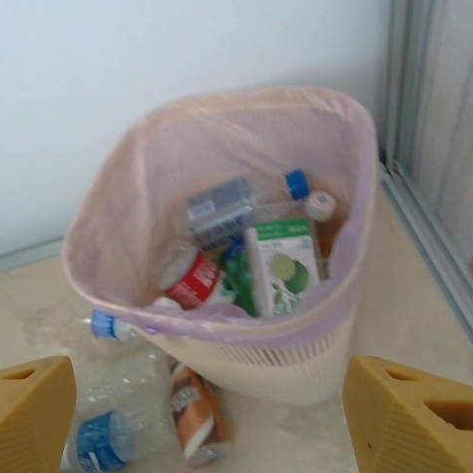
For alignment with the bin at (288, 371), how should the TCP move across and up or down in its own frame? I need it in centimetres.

right by 6.7 cm, then down by 18.0 cm

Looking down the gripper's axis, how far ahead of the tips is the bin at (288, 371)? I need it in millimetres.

approximately 175 mm

